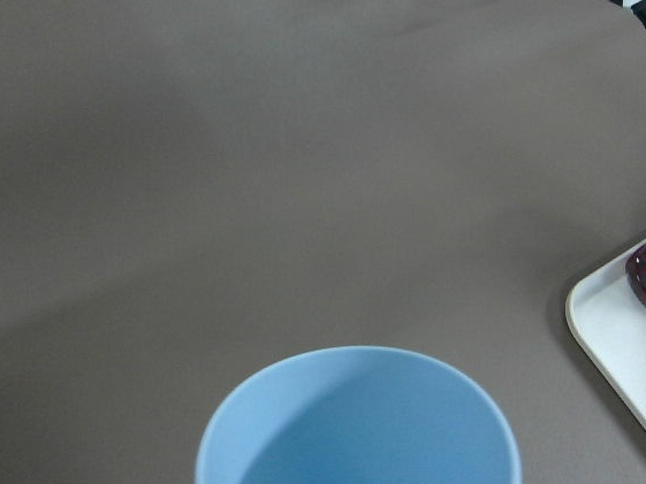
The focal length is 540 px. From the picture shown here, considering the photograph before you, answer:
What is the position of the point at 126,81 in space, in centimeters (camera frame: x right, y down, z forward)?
(-14.9, -12.2, 40.8)

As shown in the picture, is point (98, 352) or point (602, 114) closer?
point (98, 352)

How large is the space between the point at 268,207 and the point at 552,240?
0.740 feet

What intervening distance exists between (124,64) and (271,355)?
0.830 ft

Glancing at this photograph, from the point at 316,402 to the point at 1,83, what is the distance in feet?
1.159

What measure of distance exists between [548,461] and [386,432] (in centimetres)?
22.9

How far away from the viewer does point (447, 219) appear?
1.359ft

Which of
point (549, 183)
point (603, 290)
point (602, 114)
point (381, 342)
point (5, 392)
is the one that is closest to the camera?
point (5, 392)

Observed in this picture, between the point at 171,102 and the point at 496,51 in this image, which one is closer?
the point at 171,102

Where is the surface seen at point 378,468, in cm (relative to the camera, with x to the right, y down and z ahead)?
(1.8, 7.4, 17.3)

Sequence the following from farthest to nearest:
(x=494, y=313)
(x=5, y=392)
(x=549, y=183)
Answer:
(x=549, y=183) > (x=494, y=313) > (x=5, y=392)

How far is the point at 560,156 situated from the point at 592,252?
92 mm

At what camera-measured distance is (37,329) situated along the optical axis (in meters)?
0.314

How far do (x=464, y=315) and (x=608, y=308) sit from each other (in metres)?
0.120

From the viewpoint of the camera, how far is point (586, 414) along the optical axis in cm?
36.6

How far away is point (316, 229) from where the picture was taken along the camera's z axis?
0.385 metres

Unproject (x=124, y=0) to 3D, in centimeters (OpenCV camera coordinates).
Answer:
(-16.3, -20.0, 44.4)

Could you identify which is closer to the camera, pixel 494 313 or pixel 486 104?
pixel 494 313

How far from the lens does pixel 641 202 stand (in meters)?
0.467

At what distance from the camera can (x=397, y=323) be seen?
0.365m

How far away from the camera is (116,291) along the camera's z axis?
0.334 meters

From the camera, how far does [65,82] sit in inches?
15.58

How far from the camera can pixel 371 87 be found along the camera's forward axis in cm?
45.9
